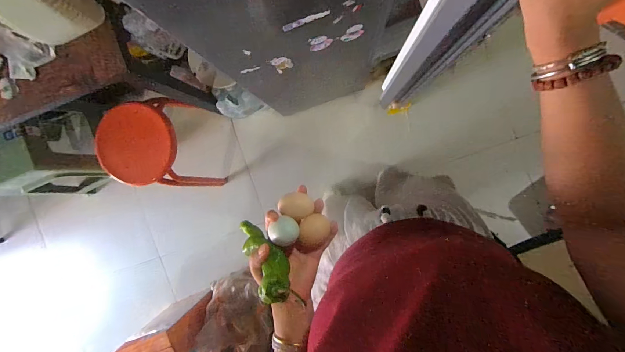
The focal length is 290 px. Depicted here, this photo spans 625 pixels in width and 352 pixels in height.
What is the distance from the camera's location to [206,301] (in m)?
1.265

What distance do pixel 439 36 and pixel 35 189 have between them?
4.747 feet

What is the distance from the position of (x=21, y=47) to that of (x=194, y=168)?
2.673ft

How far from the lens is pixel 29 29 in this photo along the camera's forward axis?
56.8 cm

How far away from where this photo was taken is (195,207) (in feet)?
5.270

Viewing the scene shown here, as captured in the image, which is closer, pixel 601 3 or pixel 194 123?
pixel 601 3

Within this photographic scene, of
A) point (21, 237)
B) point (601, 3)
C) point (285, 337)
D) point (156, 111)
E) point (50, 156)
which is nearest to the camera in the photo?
point (601, 3)

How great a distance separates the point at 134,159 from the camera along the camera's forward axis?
3.329ft

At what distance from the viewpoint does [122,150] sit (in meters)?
1.002

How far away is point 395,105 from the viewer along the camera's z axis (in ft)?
4.289

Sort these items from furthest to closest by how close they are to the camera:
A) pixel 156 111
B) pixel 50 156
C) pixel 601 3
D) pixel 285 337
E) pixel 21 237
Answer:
1. pixel 21 237
2. pixel 50 156
3. pixel 156 111
4. pixel 285 337
5. pixel 601 3

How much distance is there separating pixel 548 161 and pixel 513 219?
1187 millimetres

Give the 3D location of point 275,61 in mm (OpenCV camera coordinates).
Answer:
(-87, -275, 702)

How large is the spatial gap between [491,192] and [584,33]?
4.065 feet

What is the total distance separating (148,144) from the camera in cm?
101.5

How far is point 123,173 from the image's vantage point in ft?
3.309

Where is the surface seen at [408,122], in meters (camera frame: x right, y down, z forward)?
(0.444, -0.250, 1.361)

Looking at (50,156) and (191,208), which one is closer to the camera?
(50,156)

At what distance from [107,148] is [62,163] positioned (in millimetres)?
398

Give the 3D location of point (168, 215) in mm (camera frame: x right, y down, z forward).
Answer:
(-766, 208, 1564)

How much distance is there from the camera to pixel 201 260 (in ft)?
5.273

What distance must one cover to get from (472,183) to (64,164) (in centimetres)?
180.9

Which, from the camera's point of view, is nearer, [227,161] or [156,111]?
[156,111]
